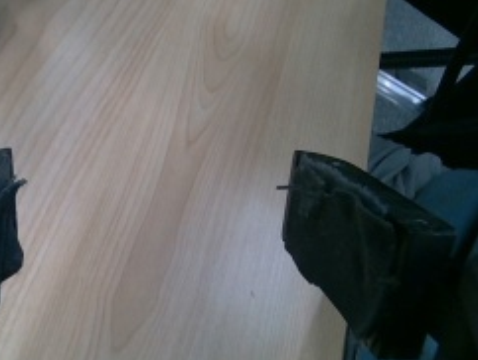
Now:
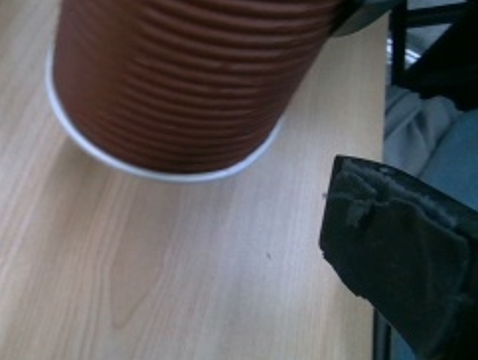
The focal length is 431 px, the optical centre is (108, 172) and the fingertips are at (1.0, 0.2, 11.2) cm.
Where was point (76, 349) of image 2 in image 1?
out of view
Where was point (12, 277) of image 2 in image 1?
[27, 302]
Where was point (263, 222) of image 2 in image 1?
[250, 263]
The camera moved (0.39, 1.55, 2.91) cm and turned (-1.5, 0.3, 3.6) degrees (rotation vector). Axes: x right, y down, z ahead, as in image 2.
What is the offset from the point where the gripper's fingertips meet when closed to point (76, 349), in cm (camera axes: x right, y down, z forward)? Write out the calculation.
Match in image 1: out of view, so can't triangulate
Estimated depth ≈ 17.5 cm
Right of the camera = (x - centre x) · depth / focal length = (76 - 108) · 17.5 / 431 = -1.3 cm
Down from the camera = (y - centre y) · depth / focal length = (349 - 172) · 17.5 / 431 = 7.2 cm
From the fingertips = (right, down, depth) - fingertips = (-1.3, 7.2, 17.5) - (1.0, 0.2, 11.2) = (-2.3, 7.0, 6.3) cm
Between the fingers? no
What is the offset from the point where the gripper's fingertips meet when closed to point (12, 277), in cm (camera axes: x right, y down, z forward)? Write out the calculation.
Match in image 1: (27, 302)
Lens distortion: small
With the camera's turn undone = (27, 302) rotated by (1.5, -0.3, -3.6) degrees = (33, 295)
Disparity in x = 33 - 12 = 21 px
Pixels from centre = 33 - 108 = -75 px
Depth = (focal length · move right - pixels from centre · move ahead) / disparity = (431 · 0.39 - (-75) · 2.91) / 21 = (168.09 - (-218.25)) / 21 = 386.34 / 21 = 18.4 cm
Right of the camera = (x - centre x) · depth / focal length = (12 - 108) · 18.4 / 431 = -4.1 cm
Down from the camera = (y - centre y) · depth / focal length = (277 - 172) · 18.4 / 431 = 4.5 cm
From the fingertips = (right, down, depth) - fingertips = (-4.1, 4.5, 18.4) - (1.0, 0.2, 11.2) = (-5.1, 4.3, 7.2) cm
Between the fingers? no
